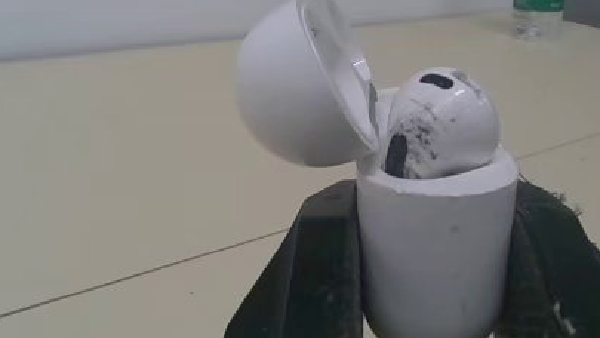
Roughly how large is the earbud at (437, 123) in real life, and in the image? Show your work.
True size ~ 1.4 cm
Edge pixels: (388, 123), (498, 123)
Apparent size = 498 - 388 = 110 px
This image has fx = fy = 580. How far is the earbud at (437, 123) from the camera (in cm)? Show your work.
Depth = focal length * true size / apparent size = 580 * 1.4 / 110 = 7.4 cm
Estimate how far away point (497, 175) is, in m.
0.072
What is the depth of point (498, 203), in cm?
7.1
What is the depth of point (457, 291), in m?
0.073
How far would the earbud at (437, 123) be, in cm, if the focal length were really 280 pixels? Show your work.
Depth = focal length * true size / apparent size = 280 * 1.4 / 110 = 3.6 cm
